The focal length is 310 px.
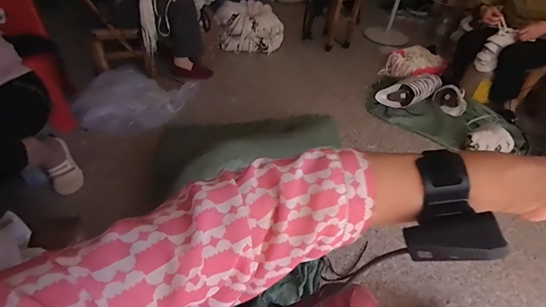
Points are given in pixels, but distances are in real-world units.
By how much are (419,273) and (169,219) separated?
105.9 centimetres

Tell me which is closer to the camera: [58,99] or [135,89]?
[58,99]

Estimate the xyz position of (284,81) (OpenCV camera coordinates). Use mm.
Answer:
(70, -435, 1901)

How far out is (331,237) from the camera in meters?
0.28

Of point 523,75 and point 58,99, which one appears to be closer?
point 58,99

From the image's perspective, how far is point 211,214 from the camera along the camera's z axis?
23.4 cm

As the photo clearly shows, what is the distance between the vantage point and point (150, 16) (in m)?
1.37

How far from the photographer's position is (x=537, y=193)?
250 mm

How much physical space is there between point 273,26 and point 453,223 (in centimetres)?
193.0

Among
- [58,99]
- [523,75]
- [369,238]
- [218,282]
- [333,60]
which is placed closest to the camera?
[218,282]

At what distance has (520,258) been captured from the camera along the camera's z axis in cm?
110.4

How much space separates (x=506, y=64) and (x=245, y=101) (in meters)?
1.41

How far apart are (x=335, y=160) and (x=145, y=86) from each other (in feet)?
4.80

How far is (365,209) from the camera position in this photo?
0.28 metres

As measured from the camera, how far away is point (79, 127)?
1368 mm

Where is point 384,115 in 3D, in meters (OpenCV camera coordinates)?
(0.611, -0.211, 1.723)

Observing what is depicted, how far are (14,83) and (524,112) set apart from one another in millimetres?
2531

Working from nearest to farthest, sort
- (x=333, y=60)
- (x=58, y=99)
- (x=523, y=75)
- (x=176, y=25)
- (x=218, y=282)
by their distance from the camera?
1. (x=218, y=282)
2. (x=58, y=99)
3. (x=176, y=25)
4. (x=523, y=75)
5. (x=333, y=60)

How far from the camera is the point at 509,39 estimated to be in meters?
1.62

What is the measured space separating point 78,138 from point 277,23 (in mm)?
1327

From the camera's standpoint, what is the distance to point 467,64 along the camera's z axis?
69.58 inches

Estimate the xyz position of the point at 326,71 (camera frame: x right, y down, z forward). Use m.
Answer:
(0.334, -0.511, 1.964)

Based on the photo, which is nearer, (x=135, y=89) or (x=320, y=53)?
(x=135, y=89)
